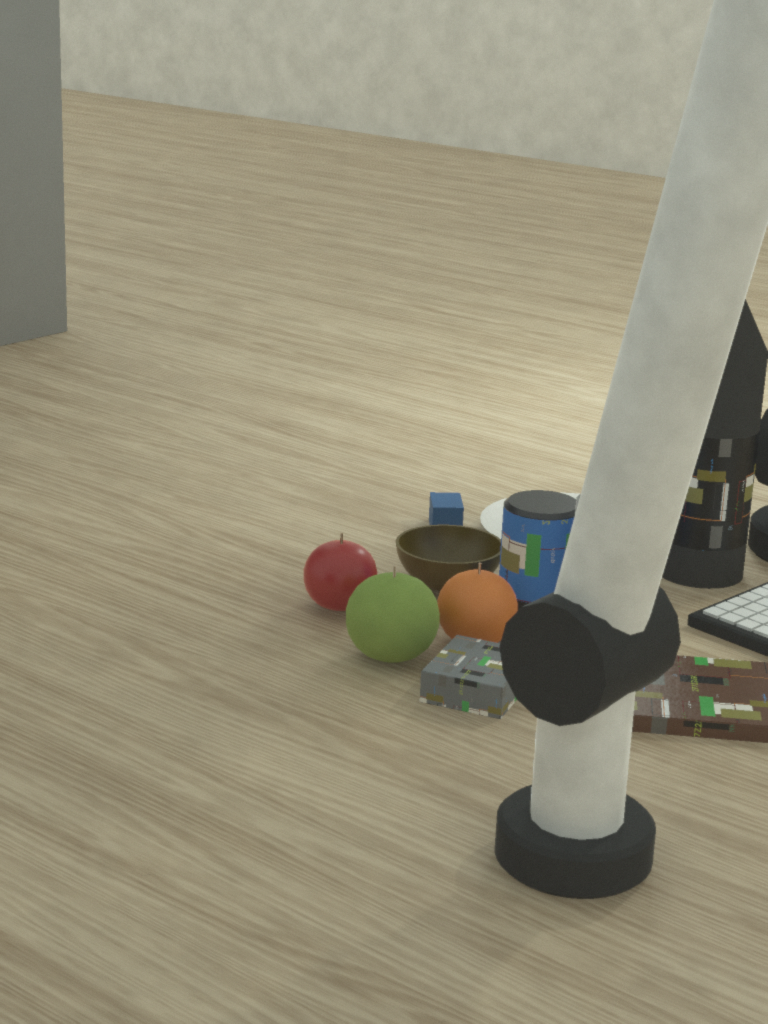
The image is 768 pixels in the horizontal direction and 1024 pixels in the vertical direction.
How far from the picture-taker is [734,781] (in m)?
1.38

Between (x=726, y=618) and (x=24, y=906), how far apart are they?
2.433 feet

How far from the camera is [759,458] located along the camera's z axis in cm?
182.3

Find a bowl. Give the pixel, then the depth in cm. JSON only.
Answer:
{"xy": [446, 550], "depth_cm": 177.7}

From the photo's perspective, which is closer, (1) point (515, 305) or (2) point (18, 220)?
(2) point (18, 220)

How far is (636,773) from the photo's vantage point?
1.39 m

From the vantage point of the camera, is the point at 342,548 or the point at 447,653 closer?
the point at 447,653

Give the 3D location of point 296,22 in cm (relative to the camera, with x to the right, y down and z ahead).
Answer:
(-23.6, -132.1, 478.8)

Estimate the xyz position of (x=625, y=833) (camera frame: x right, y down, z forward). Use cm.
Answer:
(16.7, 22.2, 122.7)

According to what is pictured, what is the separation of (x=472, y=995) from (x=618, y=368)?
400 mm

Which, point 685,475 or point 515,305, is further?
point 515,305

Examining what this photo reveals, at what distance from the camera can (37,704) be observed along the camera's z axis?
4.788ft

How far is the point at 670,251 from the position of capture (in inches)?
41.45

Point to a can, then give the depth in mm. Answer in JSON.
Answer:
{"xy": [534, 541], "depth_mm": 1623}

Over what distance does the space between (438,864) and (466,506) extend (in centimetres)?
75.7

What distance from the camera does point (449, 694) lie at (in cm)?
147.6

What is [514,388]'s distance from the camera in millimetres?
2417

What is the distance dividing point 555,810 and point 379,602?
0.35 metres

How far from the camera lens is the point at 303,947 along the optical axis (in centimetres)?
114.4
